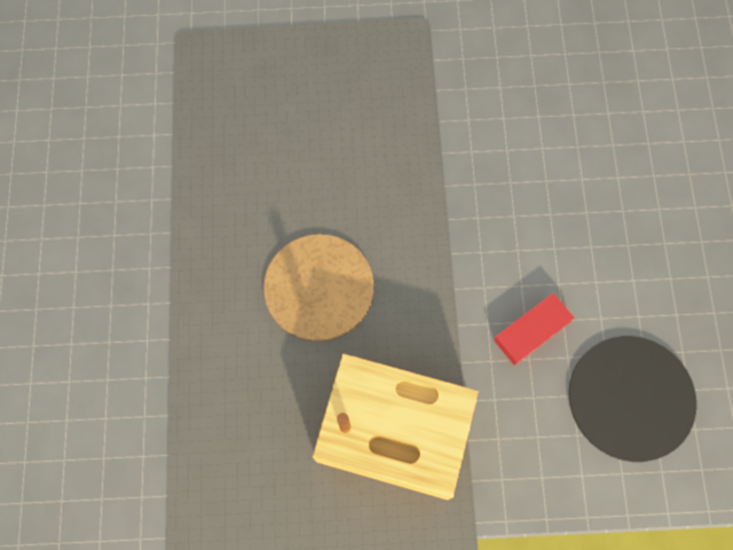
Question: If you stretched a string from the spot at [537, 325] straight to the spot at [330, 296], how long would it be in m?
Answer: 0.159

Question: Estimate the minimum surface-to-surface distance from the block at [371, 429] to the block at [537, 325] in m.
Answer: 0.043

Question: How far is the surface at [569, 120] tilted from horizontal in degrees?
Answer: 0

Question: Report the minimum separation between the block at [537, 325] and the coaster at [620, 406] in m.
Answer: 0.025

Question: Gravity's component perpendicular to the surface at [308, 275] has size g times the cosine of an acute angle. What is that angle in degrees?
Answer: 0

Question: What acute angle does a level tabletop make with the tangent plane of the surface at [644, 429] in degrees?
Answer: 0

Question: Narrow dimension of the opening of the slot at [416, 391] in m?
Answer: 0.013

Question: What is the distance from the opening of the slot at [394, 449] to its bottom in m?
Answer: 0.019

